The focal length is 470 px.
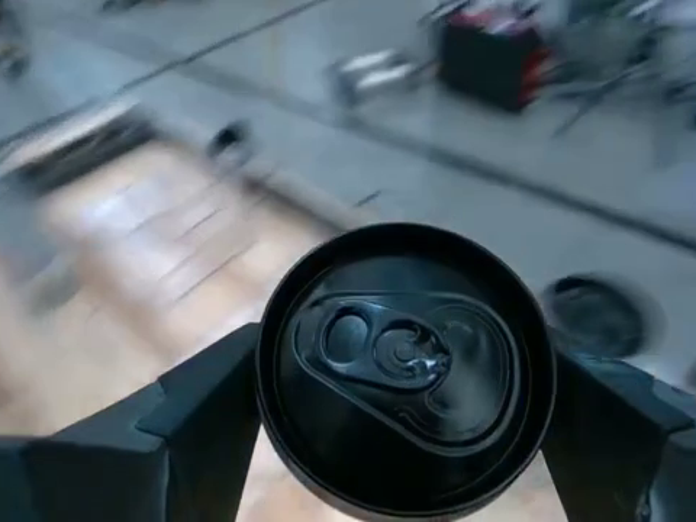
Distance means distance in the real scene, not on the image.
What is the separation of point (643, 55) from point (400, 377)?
309.7 centimetres

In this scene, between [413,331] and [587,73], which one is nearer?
[413,331]

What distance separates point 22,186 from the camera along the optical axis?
2.085 ft

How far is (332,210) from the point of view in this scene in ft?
1.750

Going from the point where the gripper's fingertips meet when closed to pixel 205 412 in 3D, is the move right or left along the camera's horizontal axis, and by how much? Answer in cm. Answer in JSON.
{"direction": "left", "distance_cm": 3.2}

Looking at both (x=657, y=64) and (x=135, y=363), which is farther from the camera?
(x=657, y=64)

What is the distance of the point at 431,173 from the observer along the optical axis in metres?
2.084

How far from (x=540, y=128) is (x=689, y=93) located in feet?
2.419

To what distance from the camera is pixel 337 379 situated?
84 millimetres

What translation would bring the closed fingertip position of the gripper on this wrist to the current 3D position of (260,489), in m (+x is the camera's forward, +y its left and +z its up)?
(0.238, 0.075, -0.150)

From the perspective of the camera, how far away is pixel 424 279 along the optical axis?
0.094m

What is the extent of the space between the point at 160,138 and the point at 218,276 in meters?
0.328

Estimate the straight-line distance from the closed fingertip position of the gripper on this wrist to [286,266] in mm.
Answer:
408

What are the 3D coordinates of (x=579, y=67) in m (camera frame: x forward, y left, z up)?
(2.596, -1.272, 1.066)

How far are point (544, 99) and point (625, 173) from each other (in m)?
0.690

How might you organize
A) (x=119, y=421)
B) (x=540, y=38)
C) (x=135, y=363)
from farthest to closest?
(x=540, y=38) > (x=135, y=363) > (x=119, y=421)

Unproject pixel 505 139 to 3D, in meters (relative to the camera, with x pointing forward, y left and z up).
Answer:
(2.215, -0.736, 0.567)

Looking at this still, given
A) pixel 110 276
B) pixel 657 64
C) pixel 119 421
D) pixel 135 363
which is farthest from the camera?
pixel 657 64

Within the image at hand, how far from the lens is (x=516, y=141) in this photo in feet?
7.206

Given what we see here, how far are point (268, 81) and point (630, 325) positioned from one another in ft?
9.572

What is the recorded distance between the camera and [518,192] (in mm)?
1931

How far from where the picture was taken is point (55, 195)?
25.30 inches

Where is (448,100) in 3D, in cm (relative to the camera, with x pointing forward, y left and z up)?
(252.4, -53.7, 85.5)

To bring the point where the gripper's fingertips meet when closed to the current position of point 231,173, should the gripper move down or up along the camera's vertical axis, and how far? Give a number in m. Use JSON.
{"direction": "up", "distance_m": 0.137}

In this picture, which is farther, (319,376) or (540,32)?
(540,32)

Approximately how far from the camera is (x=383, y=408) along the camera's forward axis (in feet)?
0.267

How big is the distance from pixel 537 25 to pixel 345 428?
2528 millimetres
